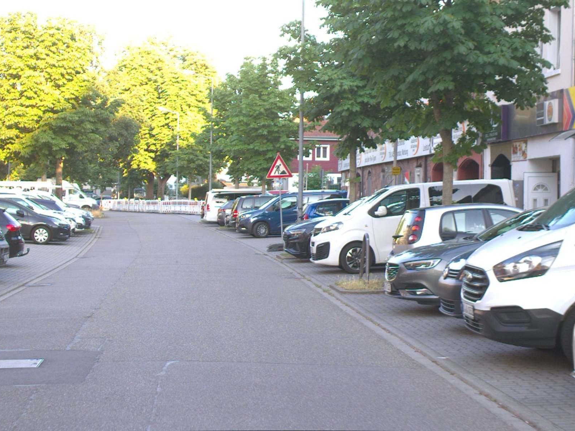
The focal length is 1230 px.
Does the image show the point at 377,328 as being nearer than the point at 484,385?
No

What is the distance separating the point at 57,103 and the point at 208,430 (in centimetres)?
4466

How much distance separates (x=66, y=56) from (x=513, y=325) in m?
44.5

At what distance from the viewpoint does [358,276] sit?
26.3 meters

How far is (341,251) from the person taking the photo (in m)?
26.2

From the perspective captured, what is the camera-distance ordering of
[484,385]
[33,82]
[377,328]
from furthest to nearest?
[33,82], [377,328], [484,385]

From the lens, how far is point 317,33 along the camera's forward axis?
35.8 m

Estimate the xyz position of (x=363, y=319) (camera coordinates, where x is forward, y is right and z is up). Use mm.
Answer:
(17455, 1083, -1464)

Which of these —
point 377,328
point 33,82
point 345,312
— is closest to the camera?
point 377,328

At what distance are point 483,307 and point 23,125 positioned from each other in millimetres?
41502

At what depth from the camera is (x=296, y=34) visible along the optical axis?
35.5 m

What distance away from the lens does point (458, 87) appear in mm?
19934

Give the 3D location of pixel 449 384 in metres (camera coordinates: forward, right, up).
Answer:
(11.20, 1.47, -1.53)

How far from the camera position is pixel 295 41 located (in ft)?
118

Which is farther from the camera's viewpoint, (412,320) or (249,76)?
(249,76)

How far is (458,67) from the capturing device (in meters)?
19.7

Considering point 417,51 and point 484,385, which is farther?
point 417,51

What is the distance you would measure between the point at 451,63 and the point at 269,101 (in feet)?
132

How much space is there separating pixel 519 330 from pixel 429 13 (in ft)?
37.8

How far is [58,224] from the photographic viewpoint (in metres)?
40.4

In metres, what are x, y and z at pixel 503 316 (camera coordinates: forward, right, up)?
(11.25, 1.97, -0.91)

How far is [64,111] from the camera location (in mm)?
52476

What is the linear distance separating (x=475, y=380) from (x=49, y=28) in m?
45.1
